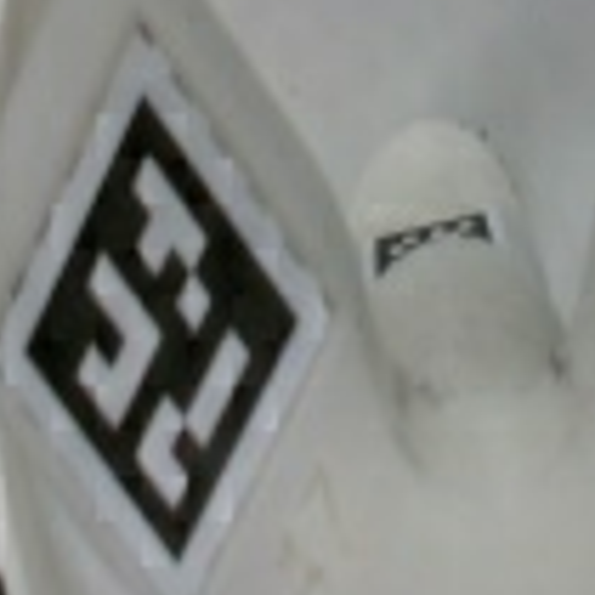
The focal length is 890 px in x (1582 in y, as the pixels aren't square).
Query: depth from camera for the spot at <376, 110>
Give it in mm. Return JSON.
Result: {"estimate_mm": 189}
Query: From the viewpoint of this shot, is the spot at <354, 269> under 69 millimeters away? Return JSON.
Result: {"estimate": false}
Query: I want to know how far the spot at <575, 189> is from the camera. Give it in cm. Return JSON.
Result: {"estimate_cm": 18.9}
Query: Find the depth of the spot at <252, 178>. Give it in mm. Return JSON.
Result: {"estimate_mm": 85}
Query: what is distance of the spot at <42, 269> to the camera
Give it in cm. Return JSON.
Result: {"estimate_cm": 8.8}
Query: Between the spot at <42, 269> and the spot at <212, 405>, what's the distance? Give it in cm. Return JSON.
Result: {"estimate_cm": 1.8}
